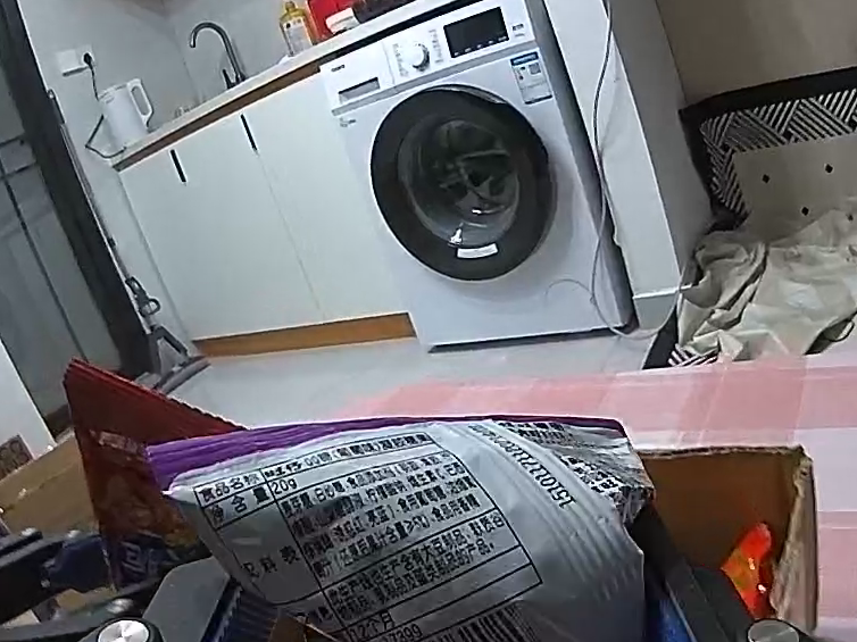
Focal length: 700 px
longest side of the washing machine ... 0.94m
